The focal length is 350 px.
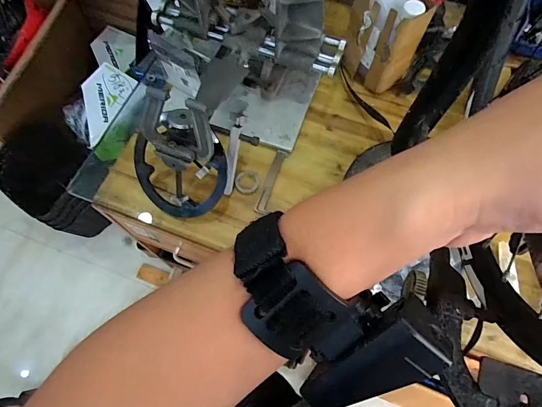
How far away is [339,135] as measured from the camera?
2.306ft

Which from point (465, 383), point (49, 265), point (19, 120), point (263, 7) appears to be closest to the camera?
point (465, 383)

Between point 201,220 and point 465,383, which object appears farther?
point 201,220

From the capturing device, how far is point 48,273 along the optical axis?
1.52 m

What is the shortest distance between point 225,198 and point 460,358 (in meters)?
0.49

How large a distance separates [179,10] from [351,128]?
1.380ft

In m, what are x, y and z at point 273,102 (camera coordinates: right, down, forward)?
(0.005, -0.210, 0.725)

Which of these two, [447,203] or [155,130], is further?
[155,130]

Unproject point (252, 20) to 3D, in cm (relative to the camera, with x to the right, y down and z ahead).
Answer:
(-3.4, -34.1, 64.6)

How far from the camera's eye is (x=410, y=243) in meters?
0.13

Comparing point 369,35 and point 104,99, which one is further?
point 104,99

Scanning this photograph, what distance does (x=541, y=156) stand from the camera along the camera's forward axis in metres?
0.11

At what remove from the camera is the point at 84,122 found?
120.9cm

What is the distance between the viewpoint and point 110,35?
150.5 cm

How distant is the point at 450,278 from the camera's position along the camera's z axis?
23.4cm

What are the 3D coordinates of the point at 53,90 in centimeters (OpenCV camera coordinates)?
(-79.2, -41.0, 126.3)

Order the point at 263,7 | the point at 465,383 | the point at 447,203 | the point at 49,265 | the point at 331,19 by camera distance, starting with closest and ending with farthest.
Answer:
the point at 447,203 → the point at 465,383 → the point at 263,7 → the point at 331,19 → the point at 49,265

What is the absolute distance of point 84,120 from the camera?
3.958 feet

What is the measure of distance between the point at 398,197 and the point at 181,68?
634 millimetres

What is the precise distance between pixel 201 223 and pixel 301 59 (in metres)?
0.35

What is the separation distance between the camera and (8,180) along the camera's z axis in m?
1.22

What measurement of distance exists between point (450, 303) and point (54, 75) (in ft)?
4.92

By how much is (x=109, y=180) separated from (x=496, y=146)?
677 millimetres
